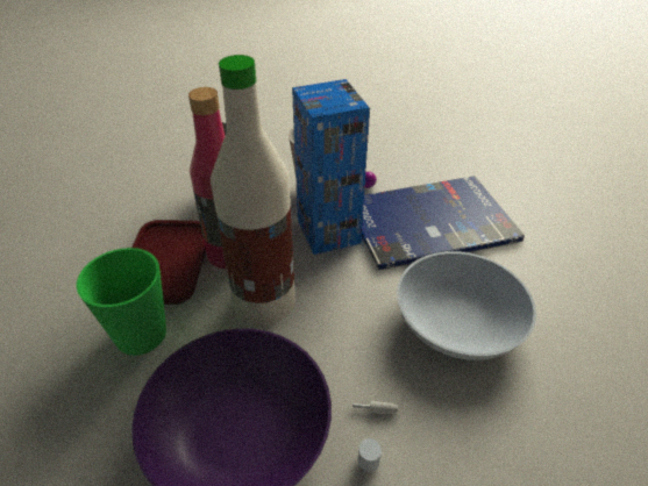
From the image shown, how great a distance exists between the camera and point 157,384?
0.500 meters

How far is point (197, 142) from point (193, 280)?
0.177m

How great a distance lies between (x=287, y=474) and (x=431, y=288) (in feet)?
0.916

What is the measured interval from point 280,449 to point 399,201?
39.4 cm

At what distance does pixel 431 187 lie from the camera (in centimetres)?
77.4

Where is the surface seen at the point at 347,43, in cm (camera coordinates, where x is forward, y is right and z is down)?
(119.2, 5.4, -46.3)

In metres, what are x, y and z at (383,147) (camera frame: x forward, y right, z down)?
(0.874, 0.100, -0.162)

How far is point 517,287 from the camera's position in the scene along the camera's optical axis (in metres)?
0.598

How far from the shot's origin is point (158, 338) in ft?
1.872

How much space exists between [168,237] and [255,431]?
315 mm

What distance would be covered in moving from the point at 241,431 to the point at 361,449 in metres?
0.118

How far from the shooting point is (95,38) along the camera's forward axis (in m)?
1.222

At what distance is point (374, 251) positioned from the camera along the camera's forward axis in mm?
674

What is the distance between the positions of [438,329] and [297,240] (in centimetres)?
22.6

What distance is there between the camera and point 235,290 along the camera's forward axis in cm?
57.2

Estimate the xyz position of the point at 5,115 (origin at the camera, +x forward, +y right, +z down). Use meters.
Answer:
(0.955, -0.603, -0.241)

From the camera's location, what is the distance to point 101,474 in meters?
0.474

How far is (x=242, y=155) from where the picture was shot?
1.501 feet
